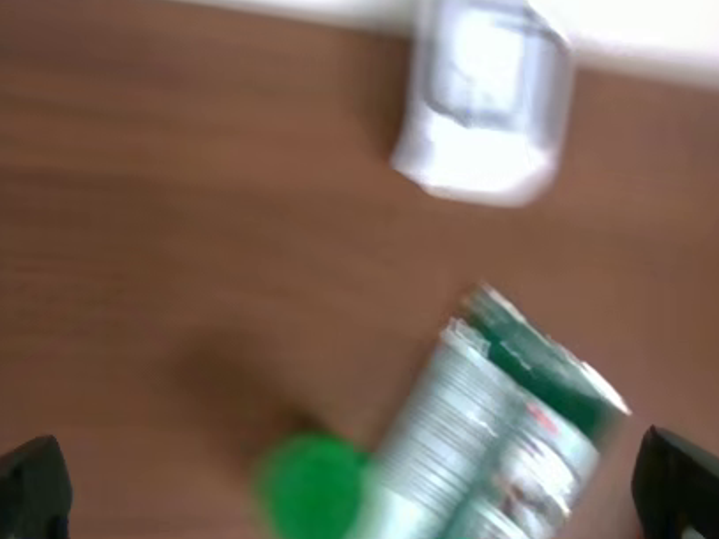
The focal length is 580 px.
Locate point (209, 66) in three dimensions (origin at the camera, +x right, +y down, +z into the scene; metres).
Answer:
(-0.114, -0.155, 0.433)

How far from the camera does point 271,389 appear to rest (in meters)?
0.398

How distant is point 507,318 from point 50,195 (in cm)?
34.3

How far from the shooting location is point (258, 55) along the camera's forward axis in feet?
1.452

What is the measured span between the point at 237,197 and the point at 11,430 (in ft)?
0.697

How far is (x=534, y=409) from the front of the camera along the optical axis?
1.391 feet

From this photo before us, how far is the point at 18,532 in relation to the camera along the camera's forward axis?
0.266ft

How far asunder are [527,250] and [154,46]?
327 millimetres

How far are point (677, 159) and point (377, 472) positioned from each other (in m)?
0.374

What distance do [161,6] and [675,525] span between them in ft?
1.535

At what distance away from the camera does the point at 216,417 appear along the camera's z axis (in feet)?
1.272

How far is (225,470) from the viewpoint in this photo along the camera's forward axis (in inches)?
15.06

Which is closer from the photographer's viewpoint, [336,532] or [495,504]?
[336,532]

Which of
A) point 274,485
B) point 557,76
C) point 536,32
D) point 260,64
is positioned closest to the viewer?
point 274,485

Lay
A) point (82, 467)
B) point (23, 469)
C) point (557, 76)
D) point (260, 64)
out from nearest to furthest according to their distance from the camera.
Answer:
point (23, 469)
point (82, 467)
point (260, 64)
point (557, 76)

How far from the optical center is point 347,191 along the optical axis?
17.19 inches

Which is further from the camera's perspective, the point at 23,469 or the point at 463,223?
the point at 463,223

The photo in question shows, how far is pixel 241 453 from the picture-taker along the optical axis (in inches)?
15.23

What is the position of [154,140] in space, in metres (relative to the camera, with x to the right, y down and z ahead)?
(-0.149, -0.094, 0.414)

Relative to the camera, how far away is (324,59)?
453 millimetres

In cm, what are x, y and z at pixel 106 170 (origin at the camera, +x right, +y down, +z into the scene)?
(-17.9, -7.0, 40.3)

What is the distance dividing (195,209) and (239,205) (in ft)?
0.103

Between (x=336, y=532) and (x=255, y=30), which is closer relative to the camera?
(x=336, y=532)
